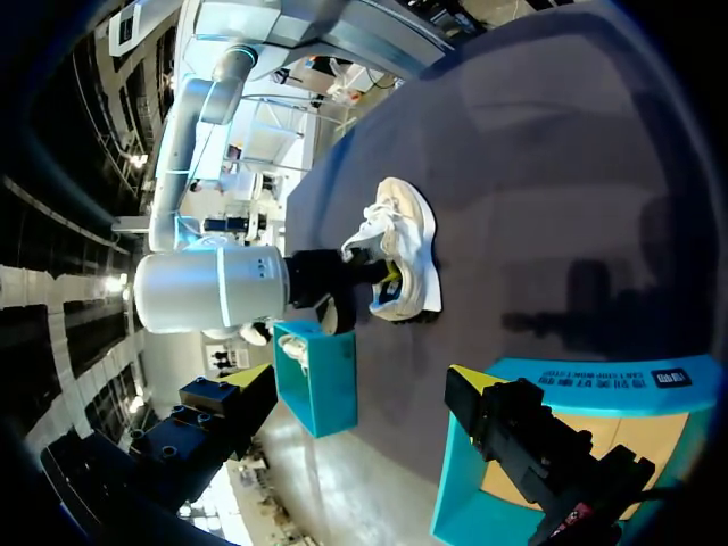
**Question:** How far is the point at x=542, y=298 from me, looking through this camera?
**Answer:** Somewhere near 26.3 centimetres.

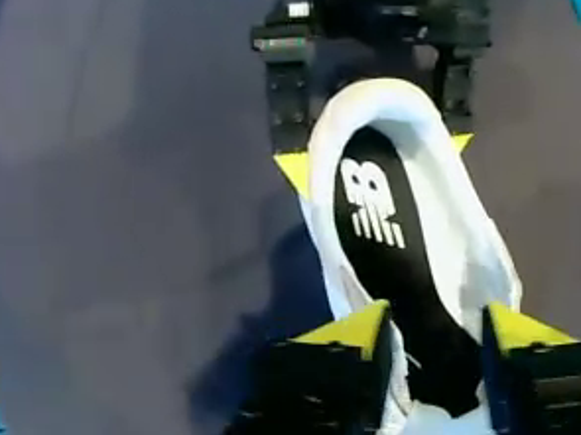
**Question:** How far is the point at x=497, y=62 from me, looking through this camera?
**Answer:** Somewhere near 27.2 centimetres.

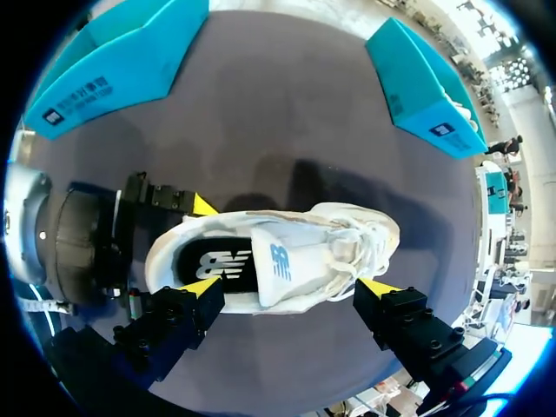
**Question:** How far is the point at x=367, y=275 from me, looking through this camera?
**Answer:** Somewhere near 15.6 centimetres.

